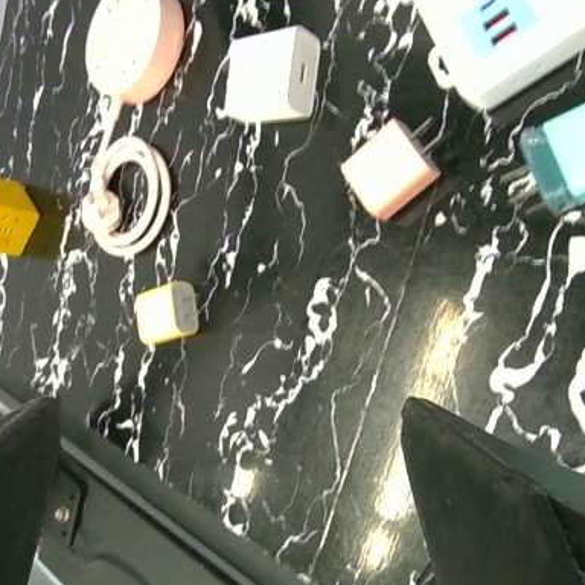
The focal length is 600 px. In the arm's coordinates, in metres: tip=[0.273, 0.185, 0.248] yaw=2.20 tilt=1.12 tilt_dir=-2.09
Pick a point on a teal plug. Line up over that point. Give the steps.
Teal plug: pixel (581, 151)
Where the gripper would land: (511, 397)
Error right in the image ≈ 0.047 m
Error up in the image ≈ 0.118 m
Image right, in the arm's axes = (cos(yaw), sin(yaw)) = (cos(2.20), sin(2.20)) = (-0.589, 0.808)
Image up, in the arm's axes = (-sin(yaw), cos(yaw)) = (-0.808, -0.589)
Move = error right * image right + error up * image up = 0.047 * (-0.589, 0.808) + 0.118 * (-0.808, -0.589) = (-0.123, -0.032) m
New position = tip + move = (0.273, 0.185) + (-0.123, -0.032) = (0.150, 0.153) m
Distance to move = sqrt((-0.123)^2 + (-0.032)^2) = 0.127 m
Lined up already (within 0.02 m)? 0.127 >= 0.02, so no
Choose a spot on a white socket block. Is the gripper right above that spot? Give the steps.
White socket block: pixel (271, 78)
Where the gripper would land: (511, 397)
Error right in the image ≈ -0.131 m
Error up in the image ≈ 0.214 m
Image right, in the arm's axes = (cos(yaw), sin(yaw)) = (cos(2.20), sin(2.20)) = (-0.589, 0.808)
Image up, in the arm's axes = (-sin(yaw), cos(yaw)) = (-0.808, -0.589)
Move = error right * image right + error up * image up = -0.131 * (-0.589, 0.808) + 0.214 * (-0.808, -0.589) = (-0.096, -0.232) m
New position = tip + move = (0.273, 0.185) + (-0.096, -0.232) = (0.177, -0.047) m
Distance to move = sqrt((-0.096)^2 + (-0.232)^2) = 0.251 m
Lined up (within 0.02 m)? 0.251 >= 0.02, so no
